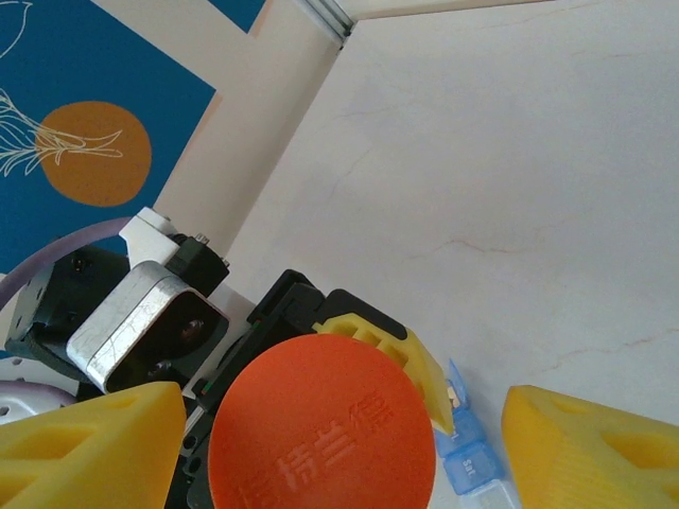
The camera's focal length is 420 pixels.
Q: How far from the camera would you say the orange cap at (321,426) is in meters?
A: approximately 0.089 m
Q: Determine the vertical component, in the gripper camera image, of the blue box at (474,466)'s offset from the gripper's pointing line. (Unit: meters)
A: down 0.226 m
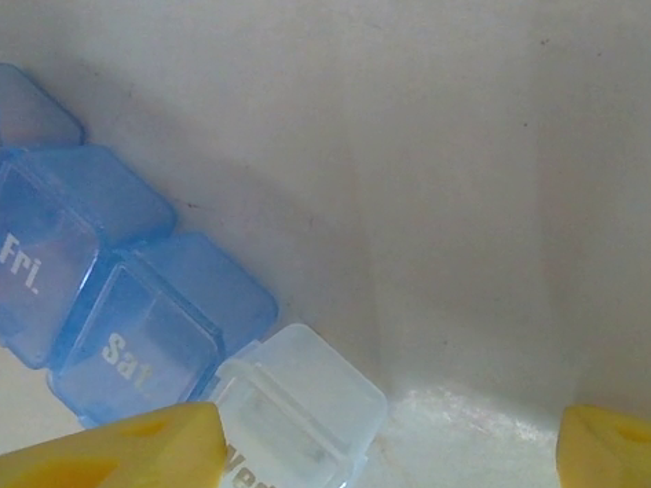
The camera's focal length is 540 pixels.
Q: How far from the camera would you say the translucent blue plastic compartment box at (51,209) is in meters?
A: approximately 0.097 m
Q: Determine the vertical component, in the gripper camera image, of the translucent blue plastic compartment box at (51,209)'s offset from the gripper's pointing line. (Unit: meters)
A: up 0.033 m
